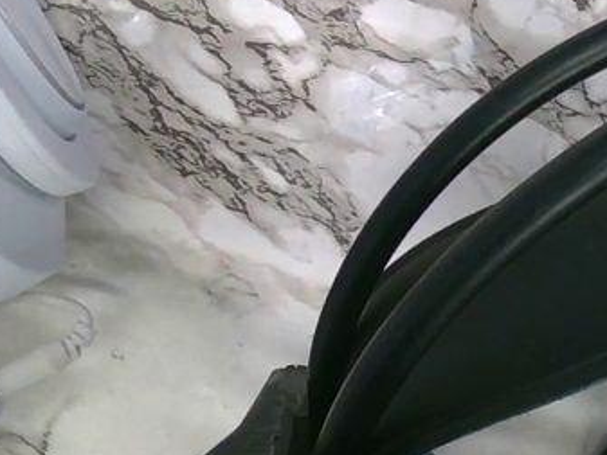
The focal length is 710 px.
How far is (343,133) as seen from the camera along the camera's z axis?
19.2 centimetres

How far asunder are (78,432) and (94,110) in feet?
0.281

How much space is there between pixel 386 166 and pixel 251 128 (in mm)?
38

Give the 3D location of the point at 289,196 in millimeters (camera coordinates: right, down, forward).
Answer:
(-3, -8, 192)

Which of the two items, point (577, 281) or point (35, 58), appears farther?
point (35, 58)

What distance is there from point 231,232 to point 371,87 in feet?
0.176

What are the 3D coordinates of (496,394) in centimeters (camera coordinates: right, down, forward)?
(2.3, 2.0, 8.2)

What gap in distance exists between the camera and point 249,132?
0.186m

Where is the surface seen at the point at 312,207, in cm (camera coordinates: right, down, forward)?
(0.3, -0.5, 19.4)

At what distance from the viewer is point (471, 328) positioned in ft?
0.297

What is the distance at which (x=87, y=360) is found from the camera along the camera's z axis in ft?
0.622

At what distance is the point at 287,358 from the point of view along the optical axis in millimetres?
201

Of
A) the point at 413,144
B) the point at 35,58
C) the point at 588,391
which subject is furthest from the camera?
the point at 588,391

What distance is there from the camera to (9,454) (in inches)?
7.48

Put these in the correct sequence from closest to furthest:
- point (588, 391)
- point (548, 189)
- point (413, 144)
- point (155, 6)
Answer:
point (548, 189), point (155, 6), point (413, 144), point (588, 391)

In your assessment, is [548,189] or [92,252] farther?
[92,252]

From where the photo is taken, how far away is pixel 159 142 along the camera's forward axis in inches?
7.17

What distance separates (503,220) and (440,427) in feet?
0.085

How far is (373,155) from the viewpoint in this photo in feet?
0.639

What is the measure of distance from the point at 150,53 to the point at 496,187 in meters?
0.101

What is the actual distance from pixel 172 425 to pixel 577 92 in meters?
0.151

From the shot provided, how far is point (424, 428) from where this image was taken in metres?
0.083

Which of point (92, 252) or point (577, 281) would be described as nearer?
point (577, 281)
